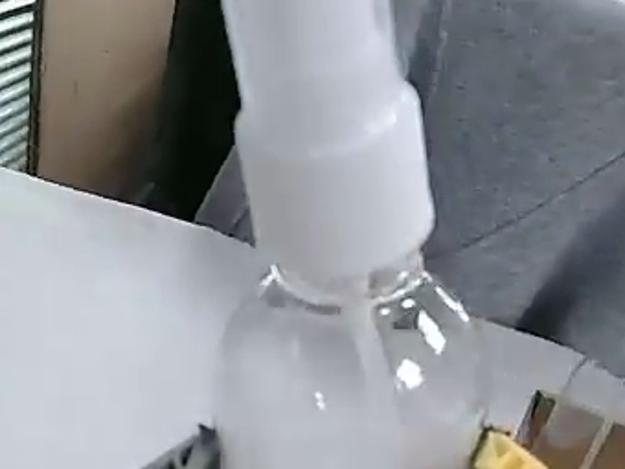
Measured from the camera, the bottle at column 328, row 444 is 112 millimeters away.
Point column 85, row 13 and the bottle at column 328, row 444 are 1049 millimeters apart.
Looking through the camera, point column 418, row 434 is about 112 millimeters away.
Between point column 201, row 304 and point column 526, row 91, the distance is 212 millimeters.
